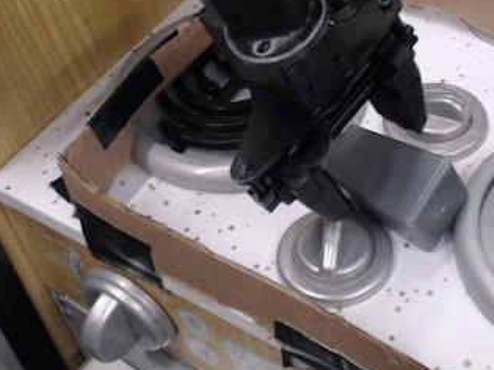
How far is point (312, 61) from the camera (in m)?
0.36
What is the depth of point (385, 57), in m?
0.40
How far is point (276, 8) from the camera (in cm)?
33.3
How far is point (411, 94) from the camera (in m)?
0.42
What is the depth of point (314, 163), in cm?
38.9
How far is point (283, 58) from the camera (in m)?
0.34
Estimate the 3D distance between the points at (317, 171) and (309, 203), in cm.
1.5
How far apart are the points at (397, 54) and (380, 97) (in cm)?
3.8
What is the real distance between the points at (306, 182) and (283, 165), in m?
0.01
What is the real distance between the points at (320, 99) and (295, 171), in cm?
3.2
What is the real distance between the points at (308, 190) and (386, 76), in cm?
6.0
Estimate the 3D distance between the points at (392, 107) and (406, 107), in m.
0.01
